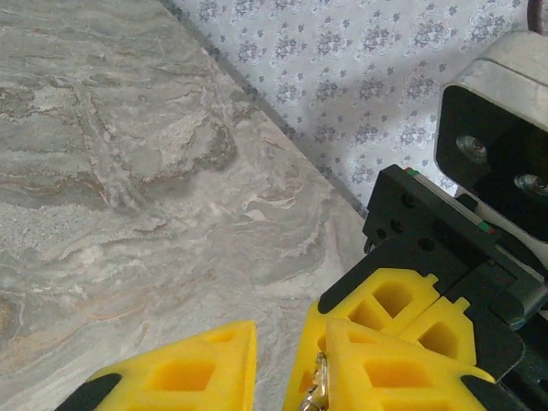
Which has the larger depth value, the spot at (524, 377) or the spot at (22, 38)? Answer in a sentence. That's the spot at (22, 38).
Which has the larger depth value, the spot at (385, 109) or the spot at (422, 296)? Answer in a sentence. That's the spot at (385, 109).
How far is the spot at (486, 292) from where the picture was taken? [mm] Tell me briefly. Roughly 110 mm from the viewpoint.
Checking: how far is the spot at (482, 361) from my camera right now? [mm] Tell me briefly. Around 99 mm.
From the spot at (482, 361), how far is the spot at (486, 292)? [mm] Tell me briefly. Approximately 21 mm.
